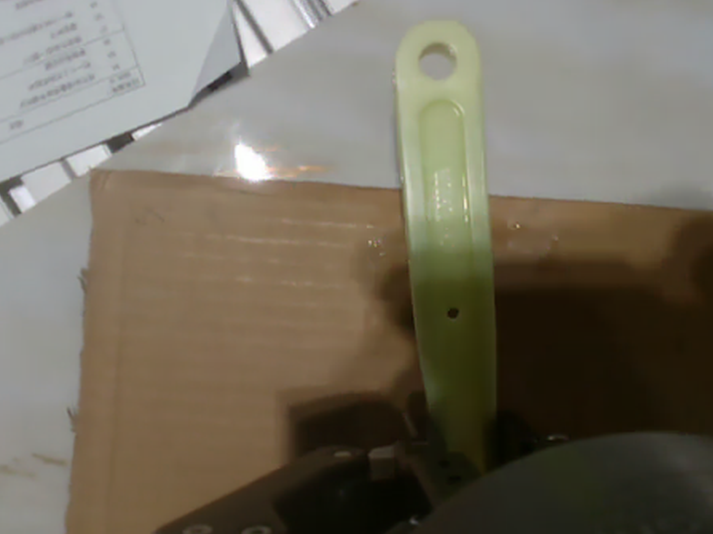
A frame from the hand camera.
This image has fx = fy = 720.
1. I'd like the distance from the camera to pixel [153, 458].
0.274m
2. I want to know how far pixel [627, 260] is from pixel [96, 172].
0.207m
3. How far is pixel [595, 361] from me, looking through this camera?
0.282m
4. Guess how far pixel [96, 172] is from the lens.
0.274m
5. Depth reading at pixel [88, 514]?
0.274m
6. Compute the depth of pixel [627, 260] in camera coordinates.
0.283m
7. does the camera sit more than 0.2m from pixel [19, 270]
yes
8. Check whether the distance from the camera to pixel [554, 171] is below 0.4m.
yes
